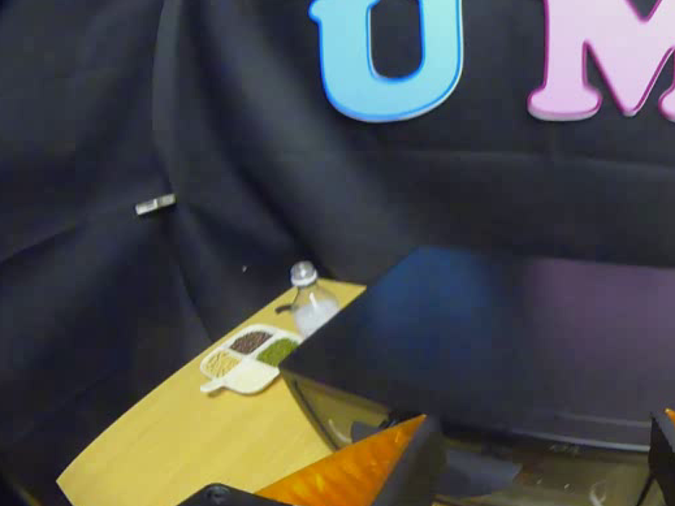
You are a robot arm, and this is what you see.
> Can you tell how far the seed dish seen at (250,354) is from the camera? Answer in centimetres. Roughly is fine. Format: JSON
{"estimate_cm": 64}
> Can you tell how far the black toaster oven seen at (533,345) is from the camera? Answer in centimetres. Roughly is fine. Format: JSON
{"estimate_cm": 25}
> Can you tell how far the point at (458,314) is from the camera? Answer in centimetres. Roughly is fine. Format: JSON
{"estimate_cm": 31}
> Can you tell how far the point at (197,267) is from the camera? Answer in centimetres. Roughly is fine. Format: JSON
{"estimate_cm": 103}
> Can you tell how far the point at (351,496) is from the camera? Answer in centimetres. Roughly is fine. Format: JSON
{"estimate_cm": 10}
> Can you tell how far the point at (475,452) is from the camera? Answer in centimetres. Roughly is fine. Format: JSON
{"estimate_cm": 21}
